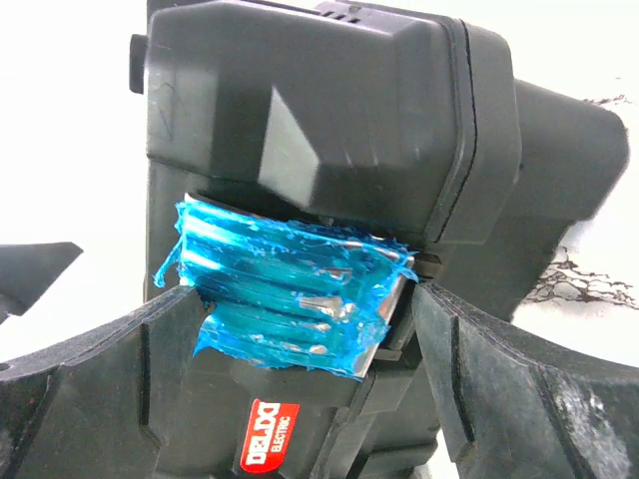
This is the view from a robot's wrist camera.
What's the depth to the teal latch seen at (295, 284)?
About 14.7 centimetres.
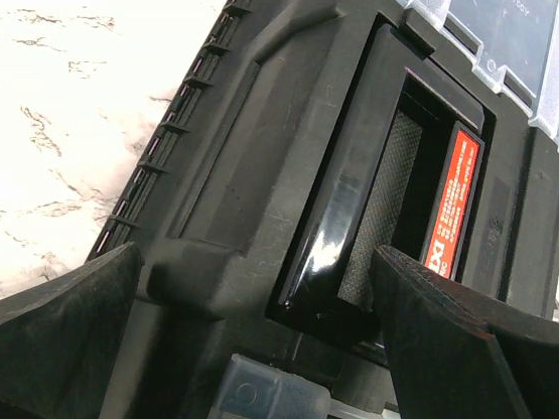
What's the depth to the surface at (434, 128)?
About 17.4 centimetres.
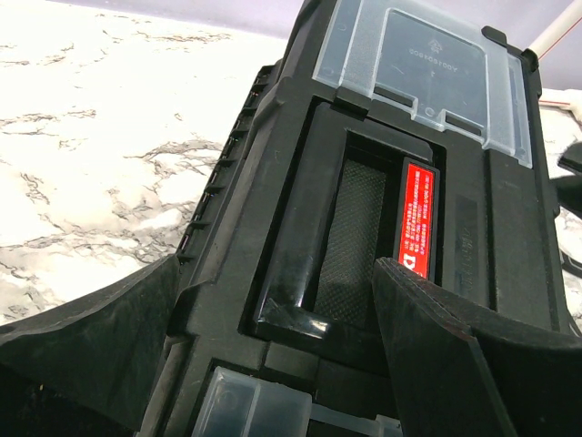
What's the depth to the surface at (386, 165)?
About 19.9 centimetres.
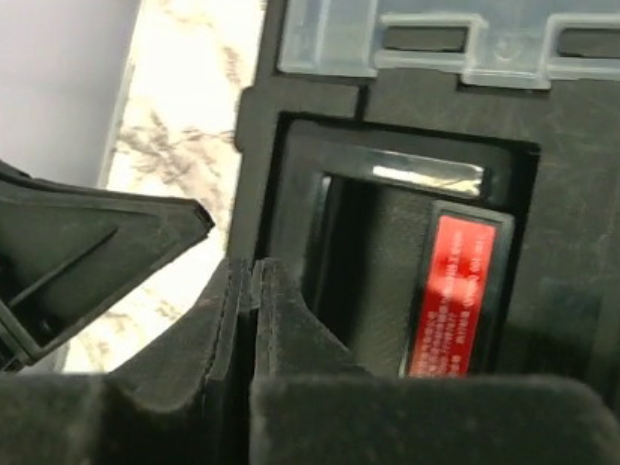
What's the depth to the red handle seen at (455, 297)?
About 14.5 centimetres.
